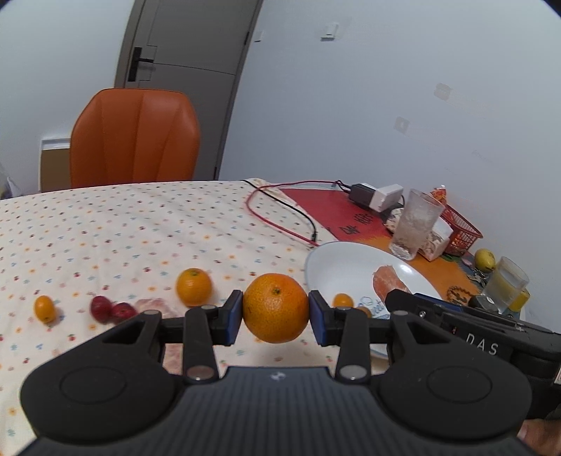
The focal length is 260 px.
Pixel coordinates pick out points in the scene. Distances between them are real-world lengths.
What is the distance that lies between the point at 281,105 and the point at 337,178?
592 millimetres

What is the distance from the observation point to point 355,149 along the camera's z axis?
0.992m

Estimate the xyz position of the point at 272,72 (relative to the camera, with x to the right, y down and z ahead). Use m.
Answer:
(-0.027, -0.982, 1.370)

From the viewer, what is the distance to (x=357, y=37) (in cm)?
86.4

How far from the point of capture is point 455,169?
0.669 m

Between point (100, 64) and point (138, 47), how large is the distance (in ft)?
0.883

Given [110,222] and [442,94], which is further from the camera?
[442,94]

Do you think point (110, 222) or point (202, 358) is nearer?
point (202, 358)

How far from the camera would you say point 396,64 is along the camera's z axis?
76.0 cm

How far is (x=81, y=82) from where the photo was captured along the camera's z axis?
108.9 cm

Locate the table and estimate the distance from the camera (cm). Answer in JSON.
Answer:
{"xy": [105, 228], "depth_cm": 31.8}

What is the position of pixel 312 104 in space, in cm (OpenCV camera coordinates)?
(17.0, -63.5, 115.4)

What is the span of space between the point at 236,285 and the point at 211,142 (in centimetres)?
183.3

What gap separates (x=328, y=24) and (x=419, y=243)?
3.872 feet

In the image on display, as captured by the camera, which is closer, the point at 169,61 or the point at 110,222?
the point at 110,222

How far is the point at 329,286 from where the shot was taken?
32.8cm

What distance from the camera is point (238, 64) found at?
1622 mm

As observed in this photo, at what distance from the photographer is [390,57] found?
0.770m
